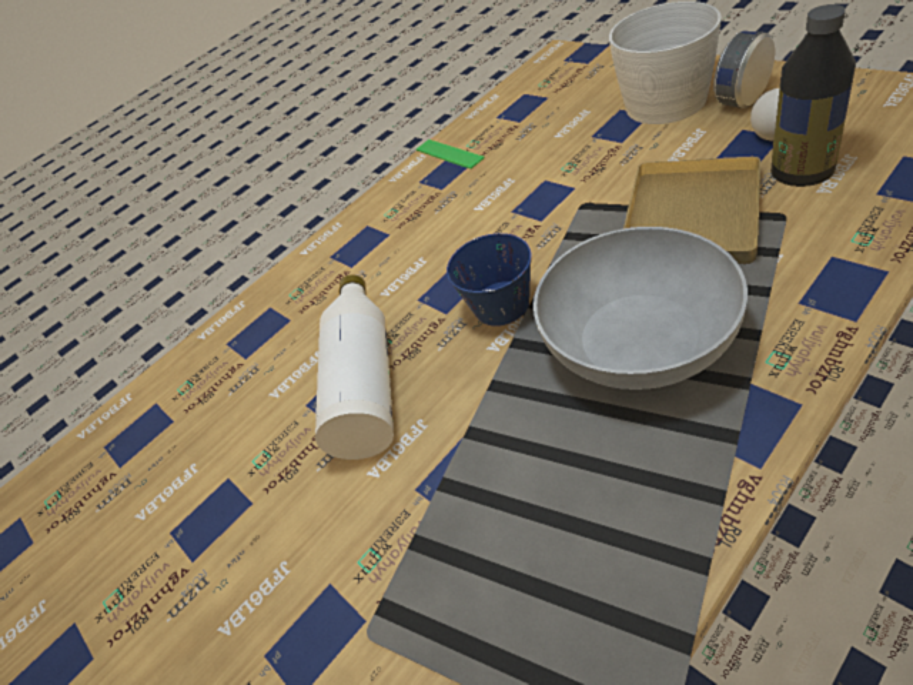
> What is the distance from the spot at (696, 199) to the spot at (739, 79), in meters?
0.171
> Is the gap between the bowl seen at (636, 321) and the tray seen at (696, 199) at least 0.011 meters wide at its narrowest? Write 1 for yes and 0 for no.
1
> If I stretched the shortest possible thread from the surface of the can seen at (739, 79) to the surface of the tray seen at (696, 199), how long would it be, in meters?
0.107
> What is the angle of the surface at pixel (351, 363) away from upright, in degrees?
72
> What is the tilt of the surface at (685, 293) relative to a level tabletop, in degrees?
38
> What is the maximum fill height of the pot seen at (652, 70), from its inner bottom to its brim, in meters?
0.097
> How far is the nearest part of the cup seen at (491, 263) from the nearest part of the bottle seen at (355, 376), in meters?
0.082
